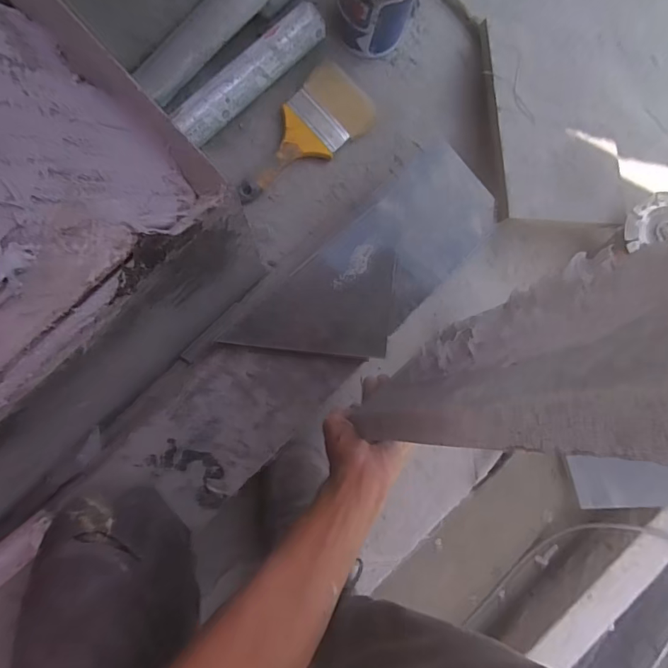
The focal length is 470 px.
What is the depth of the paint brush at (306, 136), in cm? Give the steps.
Opposite edges: (240, 200), (356, 84)
Physical size across the view ≈ 22.1 cm
Size in the image = √((356 − 240)² + (200 − 84)²) = 164 px
Depth = focal length × physical size / size in the image = 470 × 22.1 / 164 = 63.3 cm
